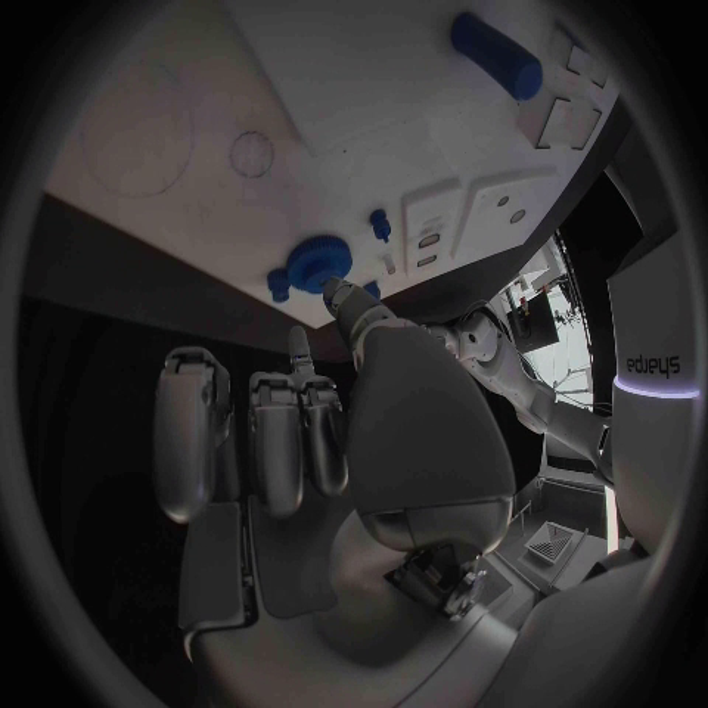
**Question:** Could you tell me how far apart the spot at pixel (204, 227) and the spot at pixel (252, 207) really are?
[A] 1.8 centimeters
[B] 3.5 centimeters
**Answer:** B

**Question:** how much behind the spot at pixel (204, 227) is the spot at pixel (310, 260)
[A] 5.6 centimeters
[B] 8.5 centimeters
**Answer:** A

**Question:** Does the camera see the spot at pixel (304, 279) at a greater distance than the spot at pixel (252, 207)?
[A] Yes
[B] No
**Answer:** A

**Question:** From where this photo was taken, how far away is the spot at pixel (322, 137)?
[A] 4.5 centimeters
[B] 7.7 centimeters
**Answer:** B

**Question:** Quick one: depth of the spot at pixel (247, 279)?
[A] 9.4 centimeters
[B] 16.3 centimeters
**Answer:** B

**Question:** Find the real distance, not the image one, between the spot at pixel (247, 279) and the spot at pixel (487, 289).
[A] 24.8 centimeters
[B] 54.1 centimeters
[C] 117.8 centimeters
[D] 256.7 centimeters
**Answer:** B

